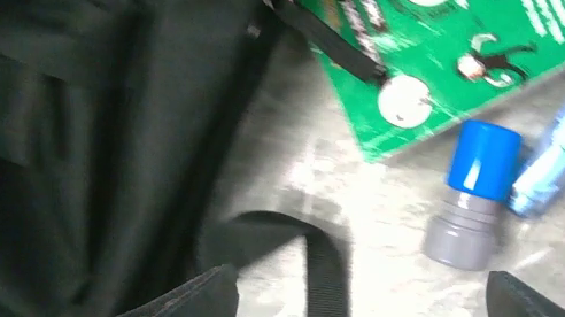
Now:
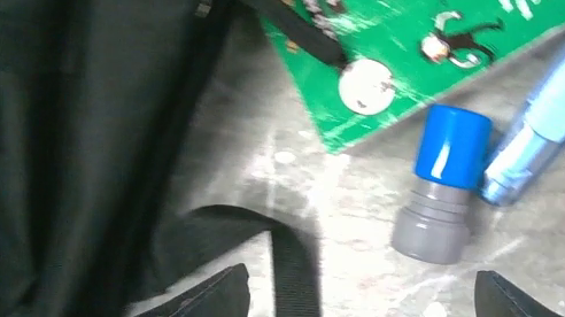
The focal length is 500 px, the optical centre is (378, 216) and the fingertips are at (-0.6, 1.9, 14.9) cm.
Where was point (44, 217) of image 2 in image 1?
[100, 221]
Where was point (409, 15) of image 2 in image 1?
[448, 36]
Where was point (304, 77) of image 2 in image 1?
[346, 90]
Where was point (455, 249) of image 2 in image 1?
[482, 257]
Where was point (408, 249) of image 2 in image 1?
[438, 256]
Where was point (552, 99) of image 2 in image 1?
out of view
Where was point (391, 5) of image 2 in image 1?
[431, 26]
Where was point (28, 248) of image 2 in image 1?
[84, 250]
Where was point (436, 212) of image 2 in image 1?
[466, 221]
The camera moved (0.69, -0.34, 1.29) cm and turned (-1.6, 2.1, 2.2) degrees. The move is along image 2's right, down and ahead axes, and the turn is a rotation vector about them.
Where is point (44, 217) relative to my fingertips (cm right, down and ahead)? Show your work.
Same point in image 1: (100, 221)
Lens distortion: small
Corrected for the turn = (100, 221) rotated by (1.6, -2.1, -2.2) degrees = (76, 218)
Parallax in x = 76 - 44 = 32 px
Pixels from centre = 76 - 378 = -302 px
Depth = (focal length * move right - pixels from centre * move ahead) / parallax = (500 * 0.69 - (-302) * 1.29) / 32 = (345 - (-389.58)) / 32 = 734.58 / 32 = 23.0 cm
Right of the camera: about -15.6 cm
Down from the camera: about 0.1 cm
From the fingertips = (right, down, depth) - fingertips = (-15.6, 0.1, 23.0) - (-0.6, 1.9, 14.9) = (-15.0, -1.8, 8.1) cm
Between the fingers? no
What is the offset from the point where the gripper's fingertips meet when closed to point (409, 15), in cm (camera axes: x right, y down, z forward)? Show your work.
Same point in image 1: (448, 36)
Lens distortion: small
Corrected for the turn = (448, 36) rotated by (1.6, -2.1, -2.2) degrees = (423, 19)
Parallax in x = 423 - 409 = 14 px
Pixels from centre = 423 - 378 = 45 px
Depth = (focal length * move right - pixels from centre * move ahead) / parallax = (500 * 0.69 - 45 * 1.29) / 14 = (345 - 58.05) / 14 = 286.95 / 14 = 20.5 cm
Right of the camera = (x - centre x) * depth / focal length = (409 - 378) * 20.5 / 500 = 1.3 cm
Down from the camera = (y - centre y) * depth / focal length = (15 - 216) * 20.5 / 500 = -8.2 cm
From the fingertips = (right, down, depth) - fingertips = (1.3, -8.2, 20.5) - (-0.6, 1.9, 14.9) = (1.9, -10.1, 5.6) cm
Between the fingers? no
